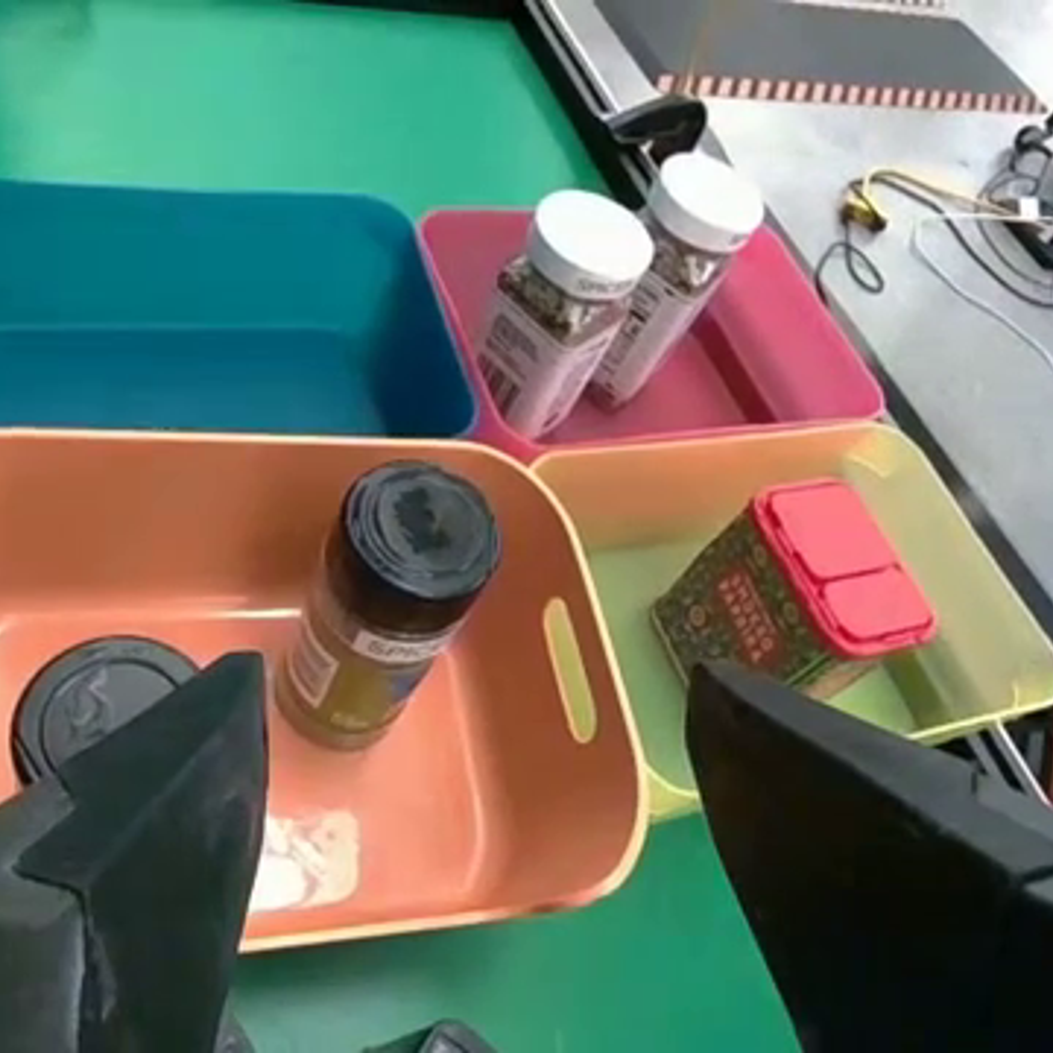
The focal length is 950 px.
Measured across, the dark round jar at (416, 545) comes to 3.9 cm.
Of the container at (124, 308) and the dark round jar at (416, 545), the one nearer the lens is the dark round jar.
